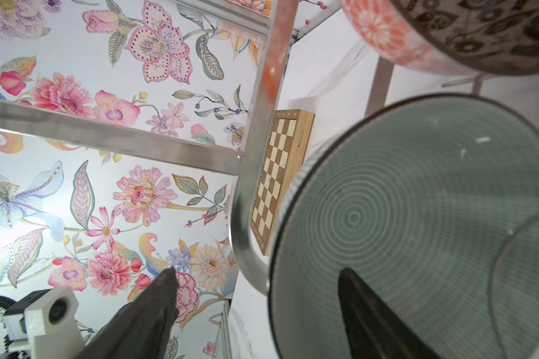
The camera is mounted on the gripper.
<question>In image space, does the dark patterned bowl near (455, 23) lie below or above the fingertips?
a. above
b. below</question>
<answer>a.</answer>
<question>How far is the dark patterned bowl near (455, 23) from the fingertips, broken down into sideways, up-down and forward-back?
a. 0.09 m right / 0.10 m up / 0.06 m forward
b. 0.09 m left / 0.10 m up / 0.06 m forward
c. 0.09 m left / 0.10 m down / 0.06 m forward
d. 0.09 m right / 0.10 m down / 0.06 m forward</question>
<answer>a.</answer>
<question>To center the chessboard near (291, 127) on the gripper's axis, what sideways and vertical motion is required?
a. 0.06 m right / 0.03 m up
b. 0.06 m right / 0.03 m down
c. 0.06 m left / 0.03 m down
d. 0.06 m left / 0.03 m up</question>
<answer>b.</answer>
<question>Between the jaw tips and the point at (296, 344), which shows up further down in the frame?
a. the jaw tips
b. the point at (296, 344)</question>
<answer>b.</answer>
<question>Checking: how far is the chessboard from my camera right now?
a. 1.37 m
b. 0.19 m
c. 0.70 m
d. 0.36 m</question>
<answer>d.</answer>
